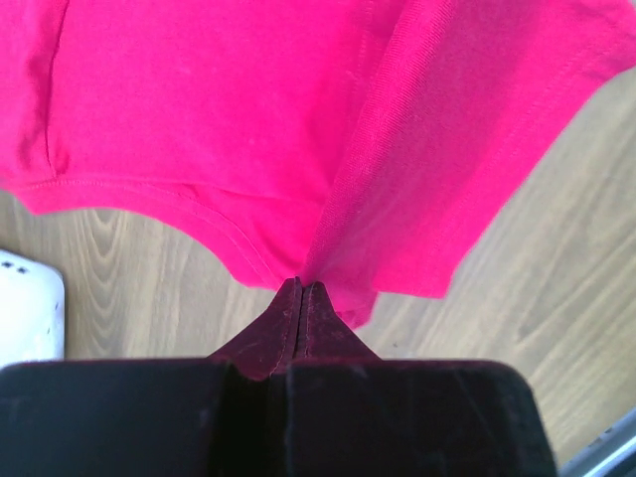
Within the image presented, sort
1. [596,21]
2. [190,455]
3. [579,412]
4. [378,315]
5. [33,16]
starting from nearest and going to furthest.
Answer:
[190,455], [596,21], [33,16], [378,315], [579,412]

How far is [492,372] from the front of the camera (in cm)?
3.3

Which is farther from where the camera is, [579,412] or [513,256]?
[579,412]

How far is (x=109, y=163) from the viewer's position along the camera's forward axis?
218mm

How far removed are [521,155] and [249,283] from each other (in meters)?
0.175

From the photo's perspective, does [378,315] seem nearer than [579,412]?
Yes

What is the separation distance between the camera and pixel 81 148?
21.7cm

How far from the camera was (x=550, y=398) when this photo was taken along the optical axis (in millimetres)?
279

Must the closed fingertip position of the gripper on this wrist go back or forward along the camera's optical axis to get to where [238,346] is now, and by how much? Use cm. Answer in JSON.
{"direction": "back", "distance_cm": 6.6}

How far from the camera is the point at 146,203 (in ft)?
0.770

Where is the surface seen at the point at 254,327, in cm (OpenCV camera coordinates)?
(-1.6, 2.0, 9.5)

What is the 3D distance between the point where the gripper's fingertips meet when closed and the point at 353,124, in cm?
9.2

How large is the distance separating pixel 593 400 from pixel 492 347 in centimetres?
9.0

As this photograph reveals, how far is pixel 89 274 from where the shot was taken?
0.899 ft

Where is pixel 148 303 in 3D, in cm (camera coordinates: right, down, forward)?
(-12.5, 4.3, 28.1)

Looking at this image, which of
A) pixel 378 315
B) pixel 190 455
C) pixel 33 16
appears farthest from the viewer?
pixel 378 315

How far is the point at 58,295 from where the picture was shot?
265mm

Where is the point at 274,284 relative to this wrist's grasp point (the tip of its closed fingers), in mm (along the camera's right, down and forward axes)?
(-24, 10, 102)

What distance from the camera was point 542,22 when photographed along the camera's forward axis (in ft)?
0.532

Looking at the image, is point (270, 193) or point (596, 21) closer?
point (596, 21)

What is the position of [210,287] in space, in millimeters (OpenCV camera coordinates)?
(-76, 30, 266)

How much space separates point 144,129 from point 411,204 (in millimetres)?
147

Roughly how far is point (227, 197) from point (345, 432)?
205mm

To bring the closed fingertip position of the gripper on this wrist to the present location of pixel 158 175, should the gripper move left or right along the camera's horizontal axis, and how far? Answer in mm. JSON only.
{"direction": "left", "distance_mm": 85}

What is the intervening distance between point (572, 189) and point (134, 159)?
0.237 m

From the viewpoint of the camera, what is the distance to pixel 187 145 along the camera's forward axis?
208mm

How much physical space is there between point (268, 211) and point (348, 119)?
0.069 metres
